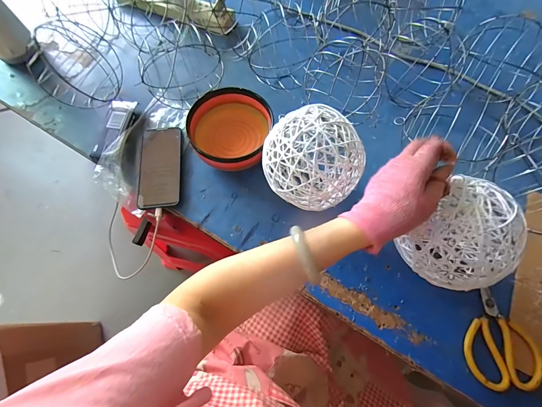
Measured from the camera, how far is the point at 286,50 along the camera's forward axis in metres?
0.64

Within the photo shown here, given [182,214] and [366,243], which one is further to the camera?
[182,214]

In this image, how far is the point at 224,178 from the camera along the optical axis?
0.52m

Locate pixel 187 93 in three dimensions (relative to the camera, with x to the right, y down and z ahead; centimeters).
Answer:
(-18.2, -23.8, 61.2)

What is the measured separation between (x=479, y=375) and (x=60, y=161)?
160.8 centimetres

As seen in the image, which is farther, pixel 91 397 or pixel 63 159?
pixel 63 159

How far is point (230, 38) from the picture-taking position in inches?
26.88

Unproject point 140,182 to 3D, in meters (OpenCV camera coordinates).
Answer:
(-0.237, -0.039, 0.513)

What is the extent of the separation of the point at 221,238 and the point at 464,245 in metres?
0.35

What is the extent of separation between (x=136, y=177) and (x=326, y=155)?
353 mm

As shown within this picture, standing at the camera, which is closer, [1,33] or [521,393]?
[521,393]

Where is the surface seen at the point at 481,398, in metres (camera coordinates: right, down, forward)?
(0.294, 0.273, 0.394)

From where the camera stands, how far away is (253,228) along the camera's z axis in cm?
48.7

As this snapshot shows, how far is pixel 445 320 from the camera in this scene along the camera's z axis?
42.4 centimetres

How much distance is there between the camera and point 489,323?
1.390 ft

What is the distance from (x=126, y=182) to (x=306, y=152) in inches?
13.34

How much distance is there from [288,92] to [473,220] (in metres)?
0.42

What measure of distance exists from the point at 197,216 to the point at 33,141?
131.5 cm

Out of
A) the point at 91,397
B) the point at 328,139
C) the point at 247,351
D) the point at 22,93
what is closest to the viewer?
the point at 91,397

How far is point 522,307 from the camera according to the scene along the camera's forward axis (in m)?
0.43

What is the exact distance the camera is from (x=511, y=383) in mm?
391

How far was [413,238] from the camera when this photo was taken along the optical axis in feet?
1.24

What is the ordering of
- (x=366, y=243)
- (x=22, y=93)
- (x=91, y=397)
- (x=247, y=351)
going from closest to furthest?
(x=91, y=397), (x=366, y=243), (x=247, y=351), (x=22, y=93)
